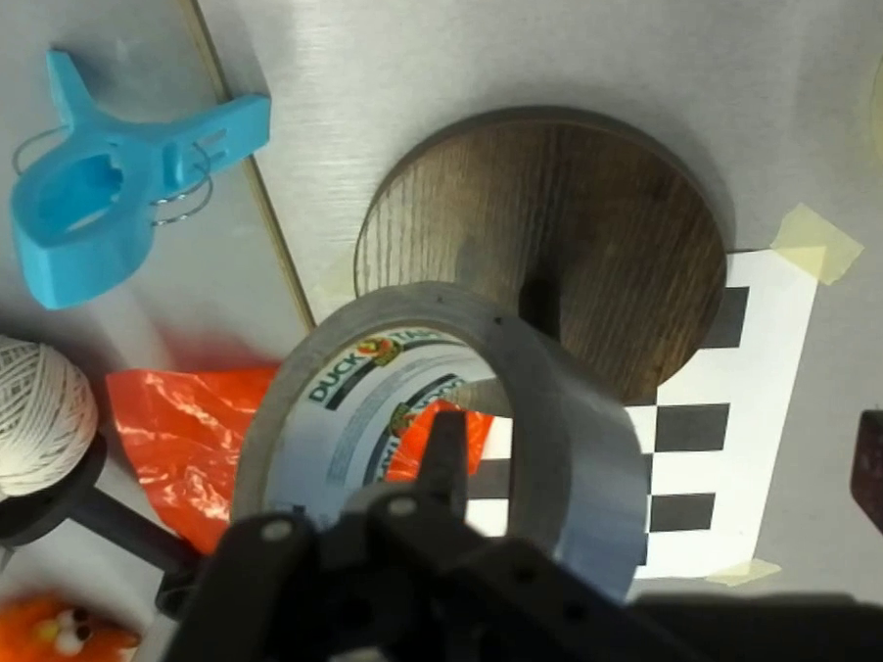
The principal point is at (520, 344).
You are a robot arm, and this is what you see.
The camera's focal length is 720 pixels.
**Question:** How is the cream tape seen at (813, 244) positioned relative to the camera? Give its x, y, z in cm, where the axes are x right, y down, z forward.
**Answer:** (13.5, -4.5, 32.8)

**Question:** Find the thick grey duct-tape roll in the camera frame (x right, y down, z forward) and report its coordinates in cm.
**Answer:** (-4.5, 0.9, 20.7)

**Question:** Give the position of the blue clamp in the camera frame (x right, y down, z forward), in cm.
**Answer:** (-12.8, -5.6, 23.1)

